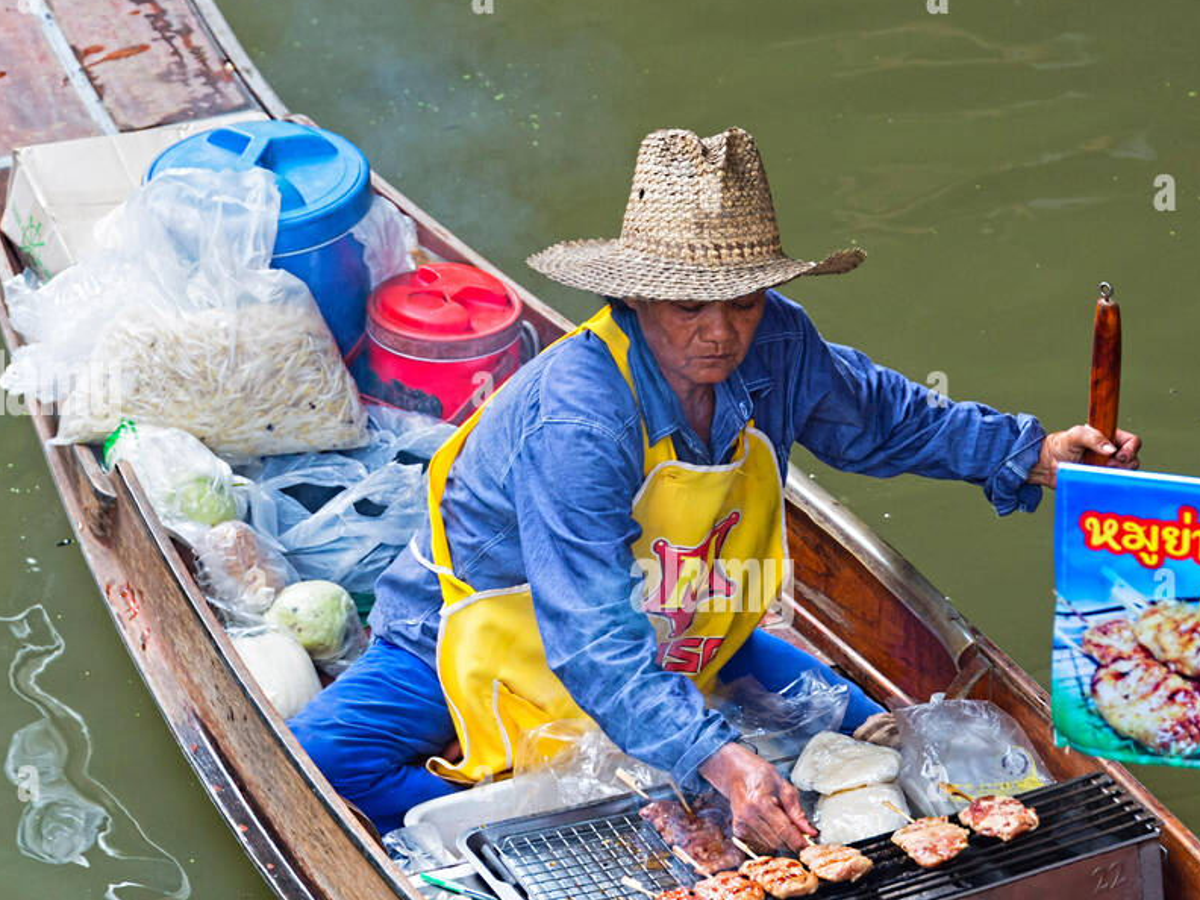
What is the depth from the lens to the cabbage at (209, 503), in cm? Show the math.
Edges: (169, 500), (237, 500)
Real size across the view ≈ 17.2 cm
Size in the image = 237 − 169 = 68 px
Focal length ≈ 2270 px
Depth = focal length × real size / size in the image = 2270 × 17.2 / 68 = 574.2 cm
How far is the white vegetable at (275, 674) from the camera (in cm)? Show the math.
Edges: (238, 629), (294, 716)
Real size across the view ≈ 24.6 cm
Size in the image = √((294 − 238)² + (716 − 629)²) = 103 px
Depth = focal length × real size / size in the image = 2270 × 24.6 / 103 = 542.2 cm
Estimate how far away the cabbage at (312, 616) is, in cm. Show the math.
Edges: (281, 590), (349, 648)
Real size across the view ≈ 21.9 cm
Size in the image = √((349 − 281)² + (648 − 590)²) = 89 px
Depth = focal length × real size / size in the image = 2270 × 21.9 / 89 = 558.6 cm
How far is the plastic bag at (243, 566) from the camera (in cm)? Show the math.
Edges: (196, 537), (270, 608)
Real size across the view ≈ 25.5 cm
Size in the image = √((270 − 196)² + (608 − 537)²) = 103 px
Depth = focal length × real size / size in the image = 2270 × 25.5 / 103 = 562.0 cm
